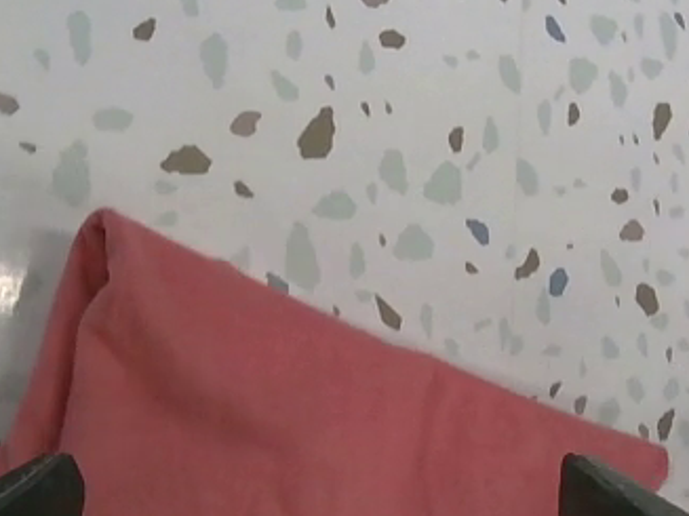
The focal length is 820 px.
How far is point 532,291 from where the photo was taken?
395 millimetres

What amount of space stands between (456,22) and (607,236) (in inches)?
5.41

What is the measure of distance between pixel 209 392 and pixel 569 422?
17.2 centimetres

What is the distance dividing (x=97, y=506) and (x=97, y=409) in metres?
0.03

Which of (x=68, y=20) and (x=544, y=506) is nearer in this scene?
(x=68, y=20)

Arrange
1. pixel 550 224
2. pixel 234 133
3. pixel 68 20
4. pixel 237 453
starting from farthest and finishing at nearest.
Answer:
pixel 550 224, pixel 234 133, pixel 68 20, pixel 237 453

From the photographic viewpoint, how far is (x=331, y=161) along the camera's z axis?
0.34m

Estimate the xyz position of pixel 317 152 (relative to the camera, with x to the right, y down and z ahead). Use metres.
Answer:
(-0.011, -0.041, 0.335)

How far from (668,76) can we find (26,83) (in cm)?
35.1

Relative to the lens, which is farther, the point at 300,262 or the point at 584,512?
the point at 300,262

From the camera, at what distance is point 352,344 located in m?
0.30

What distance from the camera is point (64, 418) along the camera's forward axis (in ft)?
0.78

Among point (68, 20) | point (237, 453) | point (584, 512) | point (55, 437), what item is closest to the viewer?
point (584, 512)

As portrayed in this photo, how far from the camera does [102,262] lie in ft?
0.82

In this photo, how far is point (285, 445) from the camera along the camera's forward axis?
27.4cm

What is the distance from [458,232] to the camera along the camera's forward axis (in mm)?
372

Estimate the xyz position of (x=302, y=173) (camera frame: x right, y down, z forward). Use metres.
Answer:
(-0.017, -0.033, 0.330)

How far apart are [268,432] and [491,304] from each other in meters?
0.15

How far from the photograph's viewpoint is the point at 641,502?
110mm

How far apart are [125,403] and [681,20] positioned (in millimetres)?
396

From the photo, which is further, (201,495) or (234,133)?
(234,133)

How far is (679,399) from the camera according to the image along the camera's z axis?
1.485 feet

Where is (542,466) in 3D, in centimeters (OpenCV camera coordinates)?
(8.4, 8.8, 33.8)
